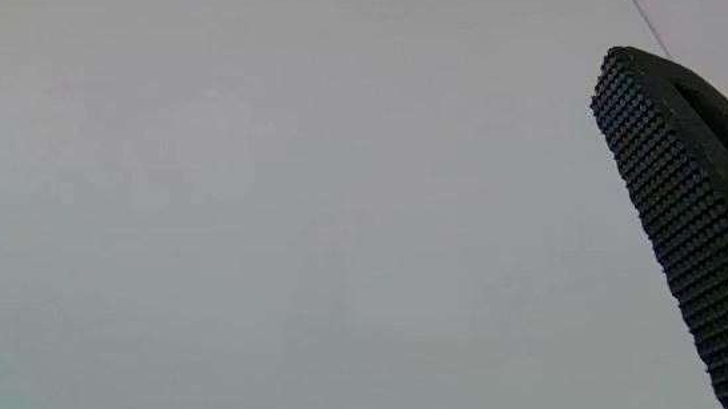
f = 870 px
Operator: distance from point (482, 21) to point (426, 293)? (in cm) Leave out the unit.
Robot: 20.6
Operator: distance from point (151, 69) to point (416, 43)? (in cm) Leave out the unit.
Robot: 14.3
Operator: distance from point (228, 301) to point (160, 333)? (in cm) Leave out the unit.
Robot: 3.0
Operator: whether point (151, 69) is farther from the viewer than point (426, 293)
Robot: yes
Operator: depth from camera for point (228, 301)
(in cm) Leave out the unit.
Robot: 32.1
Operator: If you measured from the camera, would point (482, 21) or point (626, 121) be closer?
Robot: point (626, 121)
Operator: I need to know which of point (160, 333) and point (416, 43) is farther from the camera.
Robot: point (416, 43)
